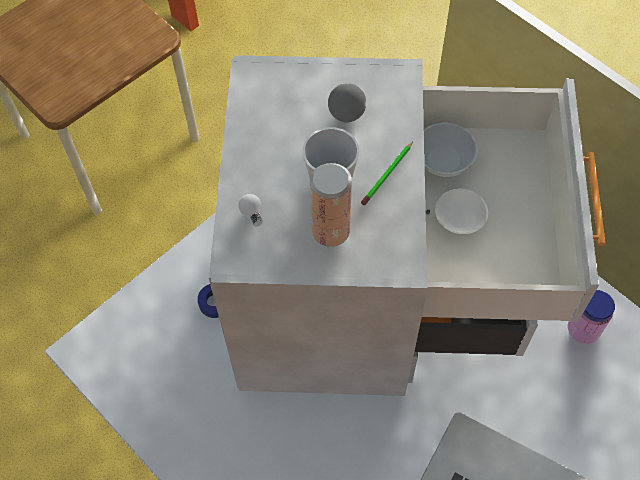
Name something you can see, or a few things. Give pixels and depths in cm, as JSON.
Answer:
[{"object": "bowl", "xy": [448, 149], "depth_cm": 149.9}]

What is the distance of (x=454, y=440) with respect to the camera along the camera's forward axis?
61.33 inches

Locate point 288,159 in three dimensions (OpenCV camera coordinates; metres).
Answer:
(-0.046, -0.117, 1.334)

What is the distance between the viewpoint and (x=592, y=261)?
126.5 cm

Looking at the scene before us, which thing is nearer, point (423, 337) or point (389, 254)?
point (389, 254)

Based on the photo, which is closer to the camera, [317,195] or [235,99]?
[317,195]

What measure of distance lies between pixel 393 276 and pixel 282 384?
0.426 meters

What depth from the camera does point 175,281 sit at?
172.2 centimetres

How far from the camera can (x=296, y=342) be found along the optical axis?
1.414m

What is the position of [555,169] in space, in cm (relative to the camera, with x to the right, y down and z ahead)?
(36.8, -11.0, 143.9)

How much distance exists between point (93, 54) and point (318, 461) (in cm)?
139.1

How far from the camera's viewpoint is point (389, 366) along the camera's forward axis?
1488mm

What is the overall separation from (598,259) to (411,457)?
2.875 ft

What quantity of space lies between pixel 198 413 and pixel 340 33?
180.8 cm

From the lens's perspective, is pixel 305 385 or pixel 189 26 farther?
pixel 189 26

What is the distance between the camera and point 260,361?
149.0cm

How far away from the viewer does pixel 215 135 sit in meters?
2.887

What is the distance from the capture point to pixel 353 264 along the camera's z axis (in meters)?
1.251
